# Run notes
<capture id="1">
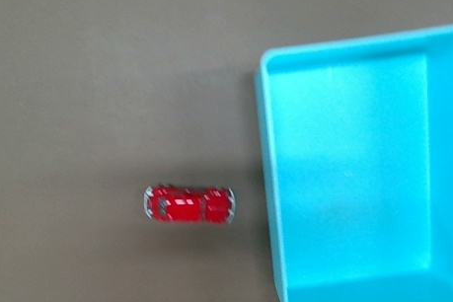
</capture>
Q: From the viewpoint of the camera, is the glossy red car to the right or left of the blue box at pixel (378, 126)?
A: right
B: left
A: B
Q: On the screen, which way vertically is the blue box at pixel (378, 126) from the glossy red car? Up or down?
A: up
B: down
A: A
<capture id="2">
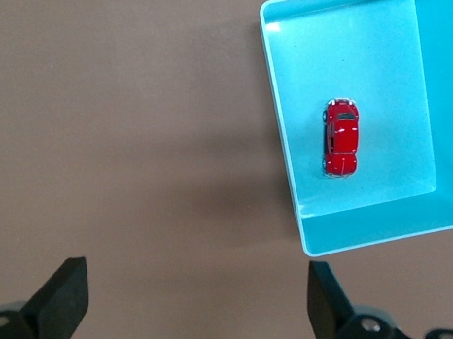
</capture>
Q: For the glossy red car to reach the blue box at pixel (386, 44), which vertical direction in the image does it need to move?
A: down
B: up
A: B
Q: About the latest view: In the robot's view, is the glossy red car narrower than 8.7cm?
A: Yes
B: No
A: A
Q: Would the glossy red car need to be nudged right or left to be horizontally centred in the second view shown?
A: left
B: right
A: A
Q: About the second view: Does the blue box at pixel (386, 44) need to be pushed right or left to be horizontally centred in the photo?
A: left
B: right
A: A
